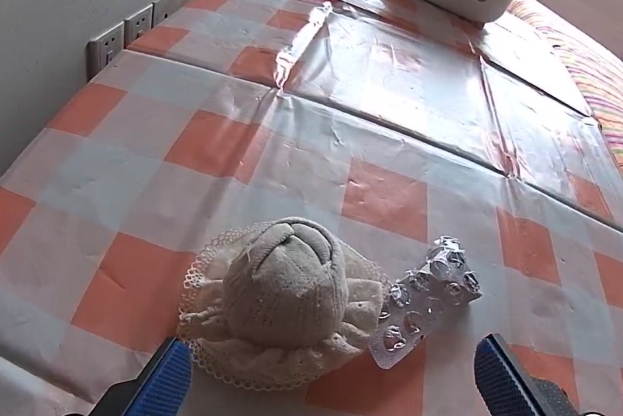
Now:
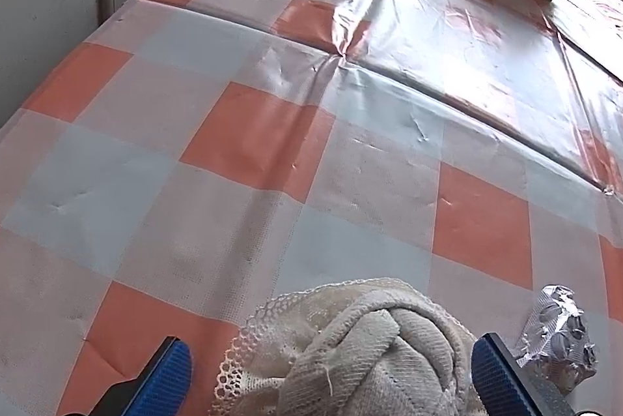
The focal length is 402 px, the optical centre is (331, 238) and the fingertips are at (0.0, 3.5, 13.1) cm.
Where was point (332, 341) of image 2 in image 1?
[252, 240]
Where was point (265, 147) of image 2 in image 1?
[222, 151]
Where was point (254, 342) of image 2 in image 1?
[210, 258]
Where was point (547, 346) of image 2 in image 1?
[426, 268]
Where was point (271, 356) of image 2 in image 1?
[220, 265]
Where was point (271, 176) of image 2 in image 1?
[225, 168]
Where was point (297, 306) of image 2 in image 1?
[239, 240]
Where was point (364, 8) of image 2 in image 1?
[301, 51]
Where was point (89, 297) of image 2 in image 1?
[101, 241]
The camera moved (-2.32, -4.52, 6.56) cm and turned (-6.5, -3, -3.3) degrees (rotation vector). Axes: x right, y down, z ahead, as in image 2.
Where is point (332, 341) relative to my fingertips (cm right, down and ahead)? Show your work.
Match in image 1: (252, 240)
Lens distortion: small
Without the rotation = (252, 240) rotated by (6.5, 3, 3.3) degrees = (275, 190)
Shift in y = 190 - 341 = -151 px
Pixels from centre = 190 - 238 = -48 px
Depth = (focal length * move down - pixels from centre * move ahead) / shift = (402 * (-4.52) - (-48) * 6.56) / (-151) = (-1817.04 - (-314.88)) / (-151) = -1502.16 / (-151) = 9.9 cm
Right of the camera = (x - centre x) * depth / focal length = (332 - 331) * 9.9 / 402 = 0.0 cm
Down from the camera = (y - centre y) * depth / focal length = (341 - 238) * 9.9 / 402 = 2.5 cm
From the fingertips = (right, down, depth) - fingertips = (0.0, 2.5, 9.9) - (0.0, 3.5, 13.1) = (0.0, -1.0, -3.2) cm
Between the fingers? maybe
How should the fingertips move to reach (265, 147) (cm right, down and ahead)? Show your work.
Match in image 1: (222, 151)
Lens distortion: too large to triangulate
Depth by eye ≈ 16.9 cm
Right of the camera = (x - centre x) * depth / focal length = (265 - 331) * 16.9 / 402 = -2.8 cm
Down from the camera = (y - centre y) * depth / focal length = (147 - 238) * 16.9 / 402 = -3.8 cm
From the fingertips = (right, down, depth) - fingertips = (-2.8, -3.8, 16.9) - (0.0, 3.5, 13.1) = (-2.8, -7.3, 3.8) cm
Between the fingers? no
